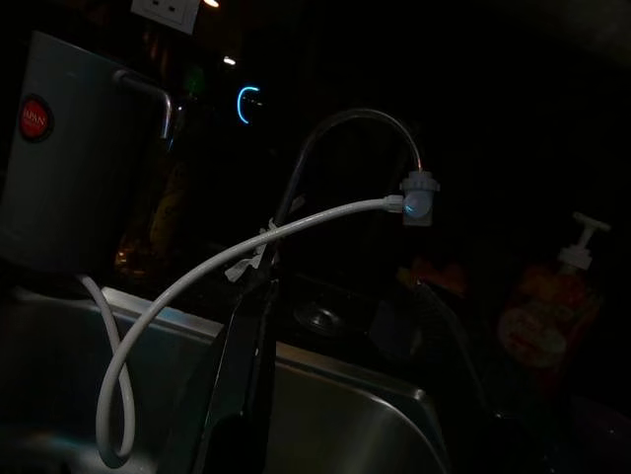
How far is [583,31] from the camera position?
1.619 feet

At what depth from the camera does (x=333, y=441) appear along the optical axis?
514mm

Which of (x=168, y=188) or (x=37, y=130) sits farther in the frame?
(x=168, y=188)

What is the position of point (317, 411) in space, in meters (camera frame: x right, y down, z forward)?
(0.005, 0.230, 0.502)

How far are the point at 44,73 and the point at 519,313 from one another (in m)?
0.600

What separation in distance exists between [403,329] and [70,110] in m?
0.480

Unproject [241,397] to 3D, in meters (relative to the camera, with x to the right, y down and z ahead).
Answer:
(-0.012, 0.028, 0.067)

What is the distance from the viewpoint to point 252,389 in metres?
0.069

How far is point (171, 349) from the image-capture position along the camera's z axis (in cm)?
48.0

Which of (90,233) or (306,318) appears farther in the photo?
(306,318)

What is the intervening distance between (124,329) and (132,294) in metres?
0.043

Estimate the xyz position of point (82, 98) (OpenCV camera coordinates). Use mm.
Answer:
(-239, -136, 407)

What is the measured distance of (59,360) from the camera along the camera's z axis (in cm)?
45.4

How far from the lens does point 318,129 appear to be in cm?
49.5

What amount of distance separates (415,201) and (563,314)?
0.766 feet

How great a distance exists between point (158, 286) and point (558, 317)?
49.8 cm

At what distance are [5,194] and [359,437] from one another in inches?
20.06

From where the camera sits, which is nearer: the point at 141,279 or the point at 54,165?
the point at 54,165

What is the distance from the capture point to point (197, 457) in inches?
2.31

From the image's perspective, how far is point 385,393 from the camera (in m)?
0.518

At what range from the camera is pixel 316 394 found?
49.9 centimetres
